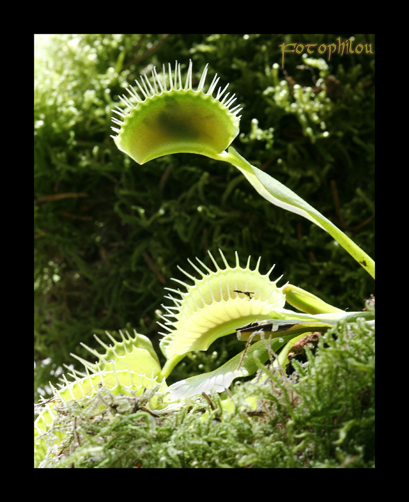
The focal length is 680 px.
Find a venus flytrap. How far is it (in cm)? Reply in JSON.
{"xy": [210, 290], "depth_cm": 13.5}
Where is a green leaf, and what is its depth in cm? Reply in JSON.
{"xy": [227, 370], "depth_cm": 13.0}
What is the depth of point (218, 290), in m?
0.137
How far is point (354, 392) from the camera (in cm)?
10.9
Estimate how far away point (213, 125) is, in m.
0.133
